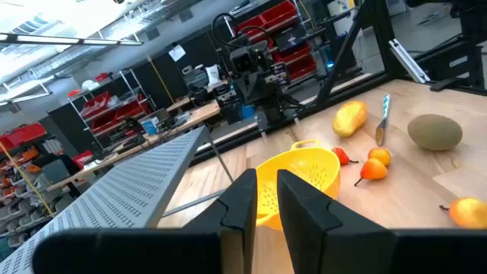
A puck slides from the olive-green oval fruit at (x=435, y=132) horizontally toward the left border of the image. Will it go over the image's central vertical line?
yes
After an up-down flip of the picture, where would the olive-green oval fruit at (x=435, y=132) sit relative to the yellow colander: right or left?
right
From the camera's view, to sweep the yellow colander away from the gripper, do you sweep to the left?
no
